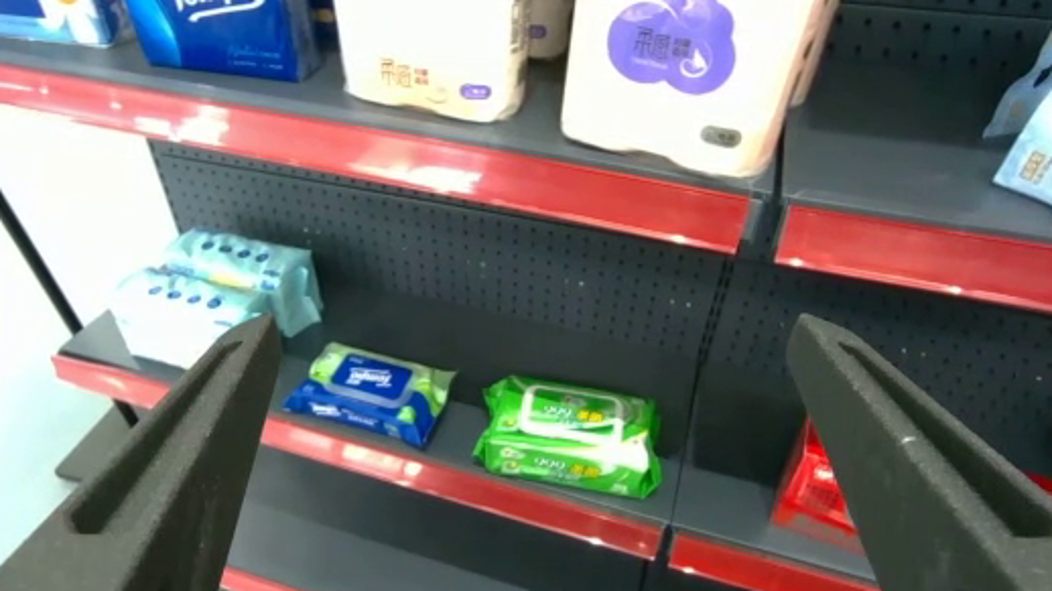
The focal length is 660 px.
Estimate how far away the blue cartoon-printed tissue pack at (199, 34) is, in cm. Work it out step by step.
Physical size: about 15.2 cm
Endpoints: (139, 34), (313, 34)
Size in the image = 313 - 139 = 174 px
Distance from the camera = focal length * physical size / size in the image = 660 * 15.2 / 174 = 57.7 cm
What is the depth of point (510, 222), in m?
0.812
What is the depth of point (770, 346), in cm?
79.9
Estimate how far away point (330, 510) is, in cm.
105.4
